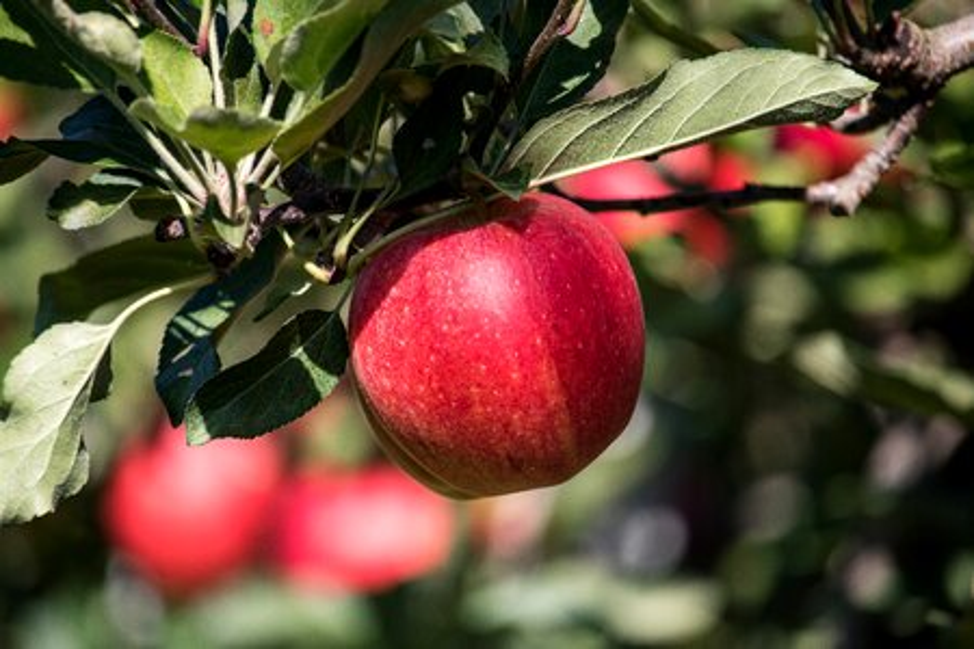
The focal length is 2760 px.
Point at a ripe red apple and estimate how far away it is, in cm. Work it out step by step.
Pixel: (498, 347)
Edge pixels: (388, 453), (611, 236)
Size in pixels = sqrt((611 - 388)^2 + (453 - 236)^2) = 311 px
True size ≈ 7.9 cm
Depth = focal length * true size / size in pixels = 2760 * 7.9 / 311 = 70.1 cm
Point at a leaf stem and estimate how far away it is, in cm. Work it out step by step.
Pixel: (161, 152)
Edge pixels: (107, 91), (204, 202)
Size in pixels = sqrt((204 - 107)^2 + (202 - 91)^2) = 147 px
True size ≈ 3.7 cm
Depth = focal length * true size / size in pixels = 2760 * 3.7 / 147 = 69.5 cm
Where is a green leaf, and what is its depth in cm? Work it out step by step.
Pixel: (689, 111)
Edge pixels: (511, 154), (853, 72)
Size in pixels = sqrt((853 - 511)^2 + (154 - 72)^2) = 352 px
True size ≈ 8.8 cm
Depth = focal length * true size / size in pixels = 2760 * 8.8 / 352 = 69.0 cm
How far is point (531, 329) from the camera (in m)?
0.694
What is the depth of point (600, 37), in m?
0.726
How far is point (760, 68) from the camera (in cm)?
68.1
